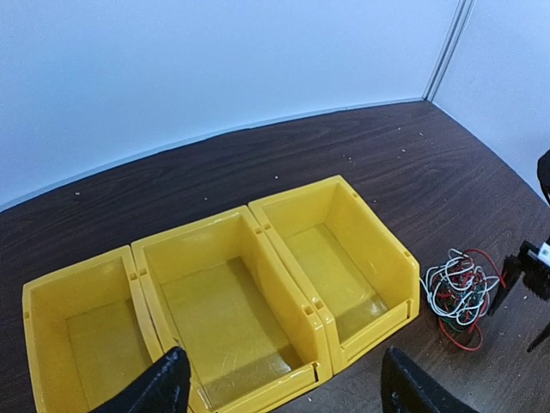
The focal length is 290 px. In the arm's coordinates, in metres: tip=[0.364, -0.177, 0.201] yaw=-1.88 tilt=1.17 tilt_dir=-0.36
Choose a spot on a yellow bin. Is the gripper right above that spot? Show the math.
Yellow bin: at (352, 268)
Where the gripper would land: (264, 402)
Gap right in the picture ≈ 0.104 m
Gap up in the picture ≈ 0.159 m
Picture right, in the arm's axes = (cos(yaw), sin(yaw)) = (cos(-1.88), sin(-1.88)) = (-0.304, -0.953)
Picture up, in the arm's axes = (-sin(yaw), cos(yaw)) = (0.953, -0.304)
Move = gap right · picture right + gap up · picture up = 0.104 · (-0.304, -0.953) + 0.159 · (0.953, -0.304) = (0.120, -0.147) m
Target = tip + move = (0.364, -0.177) + (0.120, -0.147) = (0.484, -0.324) m
Distance to move = √(0.120² + (-0.147)²) = 0.190 m
Lined up (within 0.02 m)? 0.190 ≥ 0.02, so no
